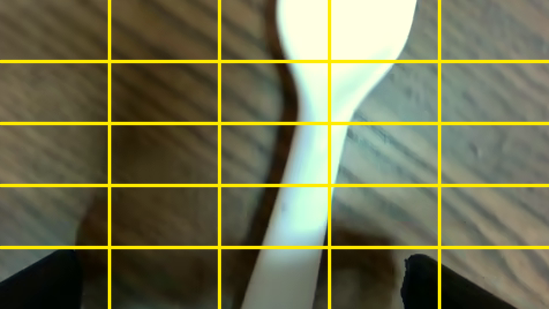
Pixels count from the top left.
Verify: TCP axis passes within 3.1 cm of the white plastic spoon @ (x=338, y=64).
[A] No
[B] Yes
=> A
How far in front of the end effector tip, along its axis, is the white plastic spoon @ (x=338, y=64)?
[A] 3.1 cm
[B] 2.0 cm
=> B
